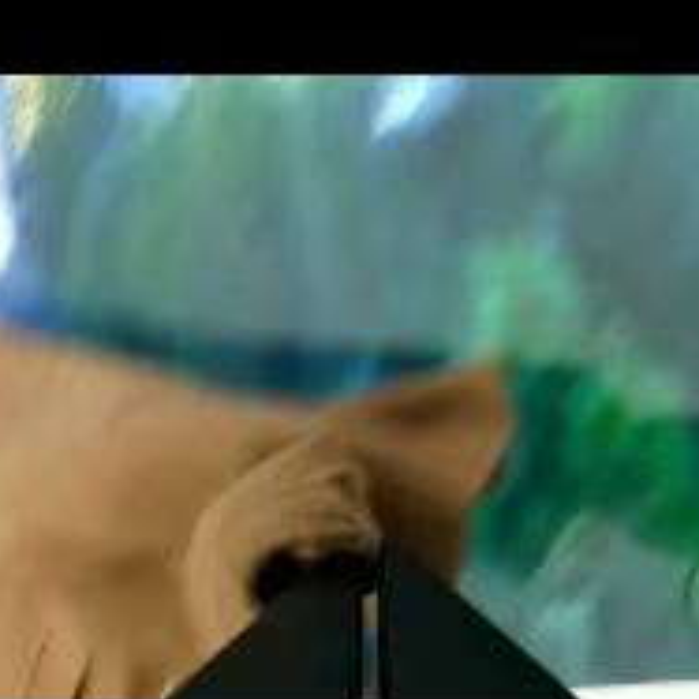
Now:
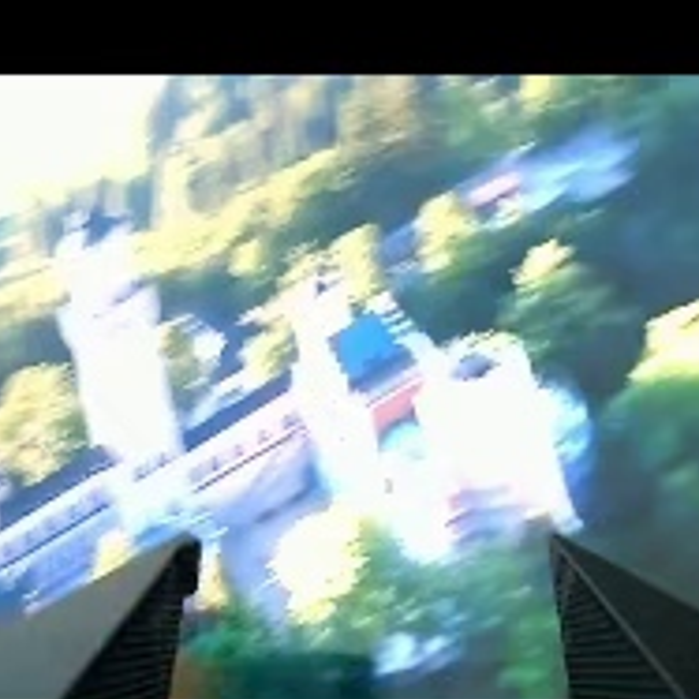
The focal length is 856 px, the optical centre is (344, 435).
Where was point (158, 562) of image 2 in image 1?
on the gripper
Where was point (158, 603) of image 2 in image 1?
on the gripper
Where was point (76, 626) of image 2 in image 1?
on the gripper
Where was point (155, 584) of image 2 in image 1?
on the gripper
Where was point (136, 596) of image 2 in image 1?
on the gripper
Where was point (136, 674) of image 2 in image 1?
on the gripper
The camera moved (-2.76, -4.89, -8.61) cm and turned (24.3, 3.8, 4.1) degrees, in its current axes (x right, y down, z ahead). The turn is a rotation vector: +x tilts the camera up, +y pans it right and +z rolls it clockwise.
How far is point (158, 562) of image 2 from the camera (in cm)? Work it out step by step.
In image 1: it moves with the camera, so can't triangulate
Estimated depth ≈ 16.1 cm
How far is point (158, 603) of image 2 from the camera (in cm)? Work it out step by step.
In image 1: it moves with the camera, so can't triangulate
Estimated depth ≈ 15.8 cm
